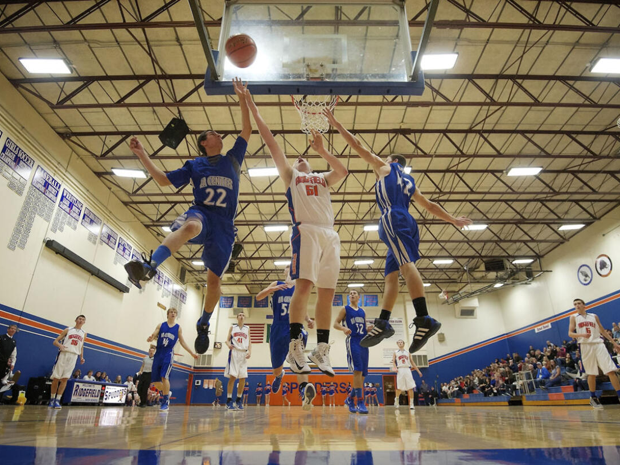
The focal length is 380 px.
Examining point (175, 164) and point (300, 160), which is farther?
point (175, 164)

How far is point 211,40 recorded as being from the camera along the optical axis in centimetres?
1039

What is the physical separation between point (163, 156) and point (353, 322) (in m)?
9.55

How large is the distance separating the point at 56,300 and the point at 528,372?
60.1ft

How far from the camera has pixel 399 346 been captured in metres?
10.9

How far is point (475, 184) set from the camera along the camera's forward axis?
52.1 ft

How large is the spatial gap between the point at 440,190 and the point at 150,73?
11.3m

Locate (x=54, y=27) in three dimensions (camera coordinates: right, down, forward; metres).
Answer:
(-5.89, -4.73, 8.96)

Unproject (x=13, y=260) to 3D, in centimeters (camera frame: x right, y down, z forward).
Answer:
(-804, 77, 1059)

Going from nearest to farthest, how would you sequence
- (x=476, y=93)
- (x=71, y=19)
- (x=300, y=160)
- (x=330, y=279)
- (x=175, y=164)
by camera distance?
(x=330, y=279) < (x=300, y=160) < (x=71, y=19) < (x=476, y=93) < (x=175, y=164)

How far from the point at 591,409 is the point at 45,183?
14.6 metres

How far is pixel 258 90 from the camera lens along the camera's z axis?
171 inches

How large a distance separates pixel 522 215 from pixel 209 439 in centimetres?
1932

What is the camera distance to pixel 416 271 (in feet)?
11.6

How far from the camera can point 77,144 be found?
1298 centimetres

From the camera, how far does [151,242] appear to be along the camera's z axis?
19.0 meters

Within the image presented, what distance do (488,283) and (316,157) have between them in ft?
55.8

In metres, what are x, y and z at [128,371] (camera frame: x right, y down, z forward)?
(-7.70, 5.93, 16.38)

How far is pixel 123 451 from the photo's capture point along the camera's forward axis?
1.26 meters

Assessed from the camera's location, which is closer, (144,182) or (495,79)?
(495,79)

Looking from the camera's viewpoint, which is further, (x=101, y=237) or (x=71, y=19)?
(x=101, y=237)

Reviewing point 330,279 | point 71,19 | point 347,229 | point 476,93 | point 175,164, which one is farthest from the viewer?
point 347,229

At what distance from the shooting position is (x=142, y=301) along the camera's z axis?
17618 mm
